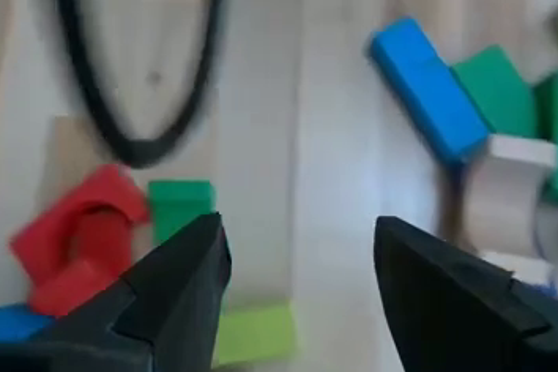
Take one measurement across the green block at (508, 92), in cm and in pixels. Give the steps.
True size ≈ 2.8 cm
Edges: (480, 111), (524, 82)
Size in the image = √((524 − 480)² + (111 − 82)²) = 53 px
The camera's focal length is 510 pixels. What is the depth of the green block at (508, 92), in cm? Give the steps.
Distance from the camera = focal length × true size ÷ size in the image = 510 × 2.8 ÷ 53 = 26.9 cm
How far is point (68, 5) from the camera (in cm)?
29.0
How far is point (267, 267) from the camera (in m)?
0.255
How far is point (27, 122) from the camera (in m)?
0.277
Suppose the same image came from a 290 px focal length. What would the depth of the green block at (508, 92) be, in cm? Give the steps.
Distance from the camera = focal length × true size ÷ size in the image = 290 × 2.8 ÷ 53 = 15.3 cm
